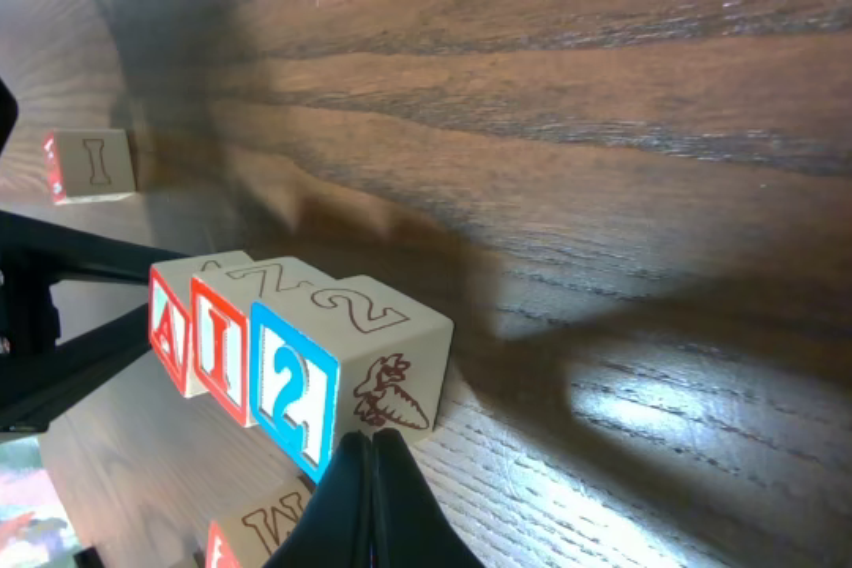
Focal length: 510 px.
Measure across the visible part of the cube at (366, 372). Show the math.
Physical size ≈ 4.4 cm
Edge pixels: (249, 396), (447, 356)
Apparent size = √((447 − 249)² + (396 − 356)²) = 202 px
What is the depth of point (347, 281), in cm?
11.9
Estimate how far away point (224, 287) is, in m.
0.120
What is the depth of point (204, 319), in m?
0.125
